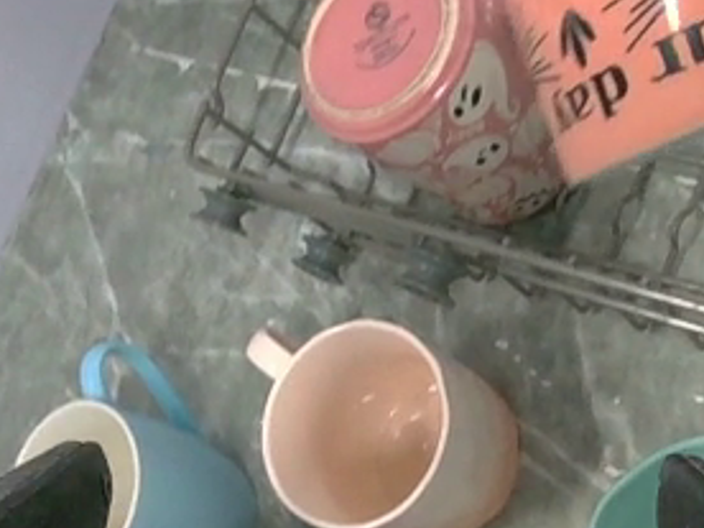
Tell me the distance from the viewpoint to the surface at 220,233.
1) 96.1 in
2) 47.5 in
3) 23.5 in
3

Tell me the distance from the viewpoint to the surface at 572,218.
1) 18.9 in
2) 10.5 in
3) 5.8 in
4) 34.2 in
1

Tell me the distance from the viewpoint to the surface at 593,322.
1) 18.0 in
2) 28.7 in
1

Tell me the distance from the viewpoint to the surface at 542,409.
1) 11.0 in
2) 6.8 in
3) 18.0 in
3

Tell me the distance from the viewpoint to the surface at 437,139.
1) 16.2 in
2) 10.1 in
1

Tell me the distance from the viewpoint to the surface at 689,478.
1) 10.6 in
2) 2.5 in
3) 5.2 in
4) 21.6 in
3

